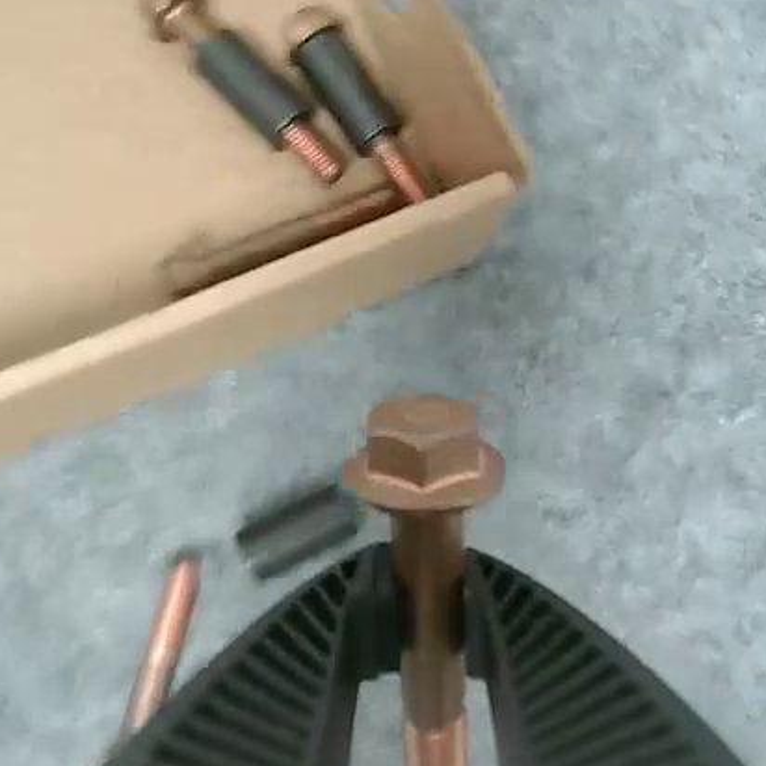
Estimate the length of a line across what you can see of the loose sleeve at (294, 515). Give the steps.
True size: about 1.9 cm
Opposite edges: (283, 494), (315, 555)
Size in pixels = sqrt((315 - 283)^2 + (555 - 494)^2) = 69 px
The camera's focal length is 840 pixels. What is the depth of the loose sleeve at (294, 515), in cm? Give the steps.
Depth = focal length * true size / size in pixels = 840 * 1.9 / 69 = 23.1 cm
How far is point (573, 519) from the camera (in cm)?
24.3
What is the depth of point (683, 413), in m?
0.244
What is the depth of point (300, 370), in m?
0.223
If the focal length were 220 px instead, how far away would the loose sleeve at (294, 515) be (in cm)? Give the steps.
Depth = focal length * true size / size in pixels = 220 * 1.9 / 69 = 6.1 cm
